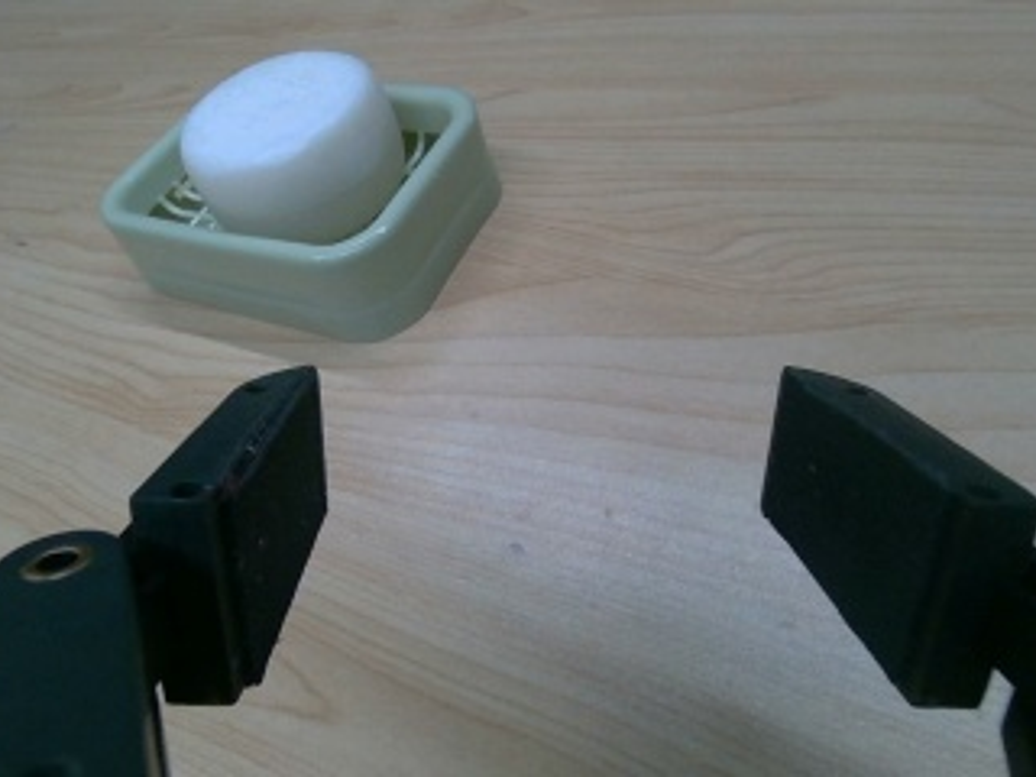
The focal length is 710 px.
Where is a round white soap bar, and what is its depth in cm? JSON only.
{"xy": [289, 144], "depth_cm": 19.7}
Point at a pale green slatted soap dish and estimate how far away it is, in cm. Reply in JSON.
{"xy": [348, 289], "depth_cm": 20.0}
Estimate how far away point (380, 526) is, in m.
0.177
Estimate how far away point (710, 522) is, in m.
0.158
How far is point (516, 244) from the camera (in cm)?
22.7
